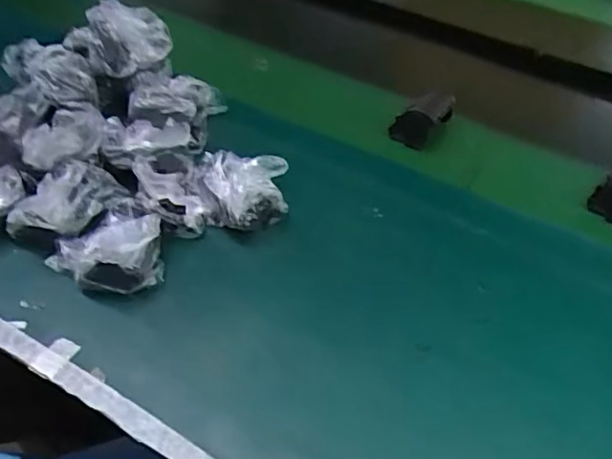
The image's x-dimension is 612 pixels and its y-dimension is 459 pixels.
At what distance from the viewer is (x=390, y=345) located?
0.489 metres

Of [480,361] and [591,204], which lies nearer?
[480,361]

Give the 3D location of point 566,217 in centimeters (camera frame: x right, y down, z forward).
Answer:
(26.1, -1.2, 59.5)

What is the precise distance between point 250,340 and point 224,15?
2.469ft

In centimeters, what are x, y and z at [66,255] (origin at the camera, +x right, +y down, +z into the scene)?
(-19.7, 2.2, 49.0)

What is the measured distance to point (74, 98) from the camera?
0.565 meters

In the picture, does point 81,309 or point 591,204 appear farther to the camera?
point 591,204

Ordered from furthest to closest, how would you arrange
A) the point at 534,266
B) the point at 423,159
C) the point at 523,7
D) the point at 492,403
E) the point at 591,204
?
the point at 523,7
the point at 423,159
the point at 591,204
the point at 534,266
the point at 492,403

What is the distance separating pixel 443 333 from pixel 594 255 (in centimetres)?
15.0

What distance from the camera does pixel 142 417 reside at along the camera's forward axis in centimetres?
41.6

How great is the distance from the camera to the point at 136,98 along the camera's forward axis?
633 millimetres

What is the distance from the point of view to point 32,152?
0.531 m

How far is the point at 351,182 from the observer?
0.603m

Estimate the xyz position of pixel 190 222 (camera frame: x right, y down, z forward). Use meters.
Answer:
(-0.101, -0.006, 0.522)

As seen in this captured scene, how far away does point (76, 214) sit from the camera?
0.507 meters

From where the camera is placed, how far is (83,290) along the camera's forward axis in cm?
48.8

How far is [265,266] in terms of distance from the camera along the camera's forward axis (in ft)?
1.761

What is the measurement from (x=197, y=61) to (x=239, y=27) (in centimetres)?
22.5

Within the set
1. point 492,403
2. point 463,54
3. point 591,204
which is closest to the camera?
point 492,403

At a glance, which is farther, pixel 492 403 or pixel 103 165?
pixel 103 165

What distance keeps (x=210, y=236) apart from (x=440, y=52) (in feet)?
1.604

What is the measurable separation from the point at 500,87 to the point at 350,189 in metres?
0.417

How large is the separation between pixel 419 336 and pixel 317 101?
1.269 feet
